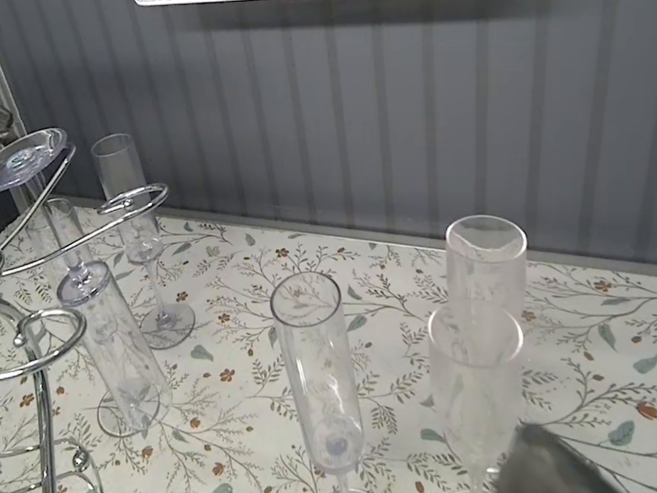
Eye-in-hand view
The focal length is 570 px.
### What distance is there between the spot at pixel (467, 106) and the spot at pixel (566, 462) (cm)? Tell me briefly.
It comes to 62.9 cm.

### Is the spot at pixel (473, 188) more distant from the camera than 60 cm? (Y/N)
Y

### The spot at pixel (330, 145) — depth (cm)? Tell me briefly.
77.1 cm from the camera.

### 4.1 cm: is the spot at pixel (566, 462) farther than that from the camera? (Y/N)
Y

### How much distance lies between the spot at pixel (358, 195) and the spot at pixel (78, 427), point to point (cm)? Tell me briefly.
44.4 cm

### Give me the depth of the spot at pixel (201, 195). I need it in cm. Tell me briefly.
That's 90.0 cm.

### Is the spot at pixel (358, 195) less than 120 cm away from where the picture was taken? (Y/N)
Y

